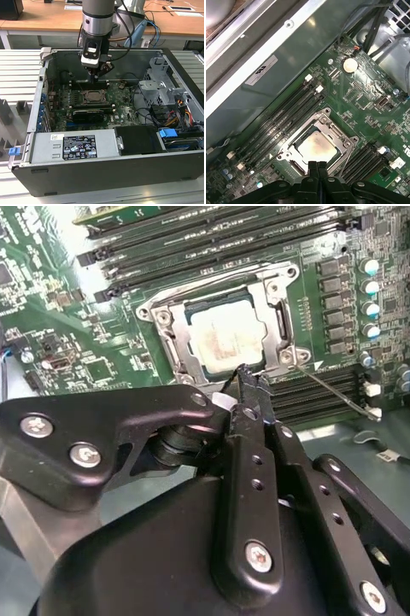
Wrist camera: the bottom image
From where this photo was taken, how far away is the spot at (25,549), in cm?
6.8 centimetres
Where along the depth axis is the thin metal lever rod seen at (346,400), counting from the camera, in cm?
24.0 centimetres
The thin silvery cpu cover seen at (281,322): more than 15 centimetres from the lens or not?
yes
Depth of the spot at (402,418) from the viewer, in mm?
241 millimetres
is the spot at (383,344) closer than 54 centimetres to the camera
yes
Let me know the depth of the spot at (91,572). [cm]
5.4 centimetres
